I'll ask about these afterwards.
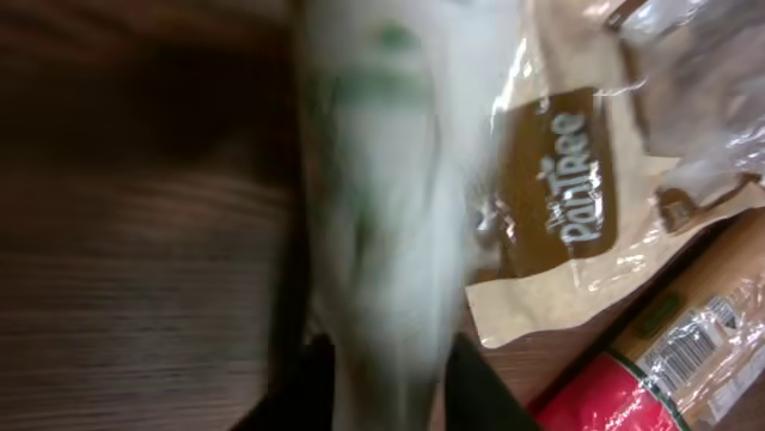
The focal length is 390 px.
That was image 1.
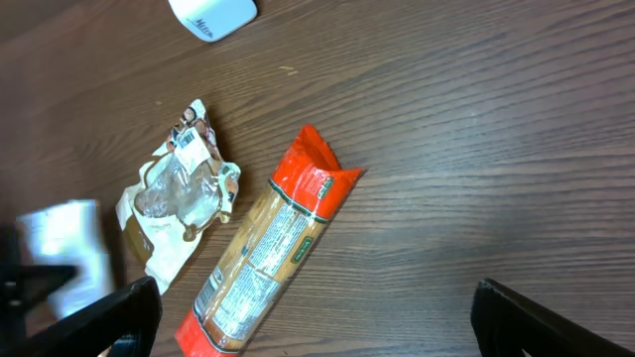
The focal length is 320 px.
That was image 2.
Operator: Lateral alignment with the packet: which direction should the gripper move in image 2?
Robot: Left.
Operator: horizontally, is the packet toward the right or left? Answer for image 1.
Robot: Right.
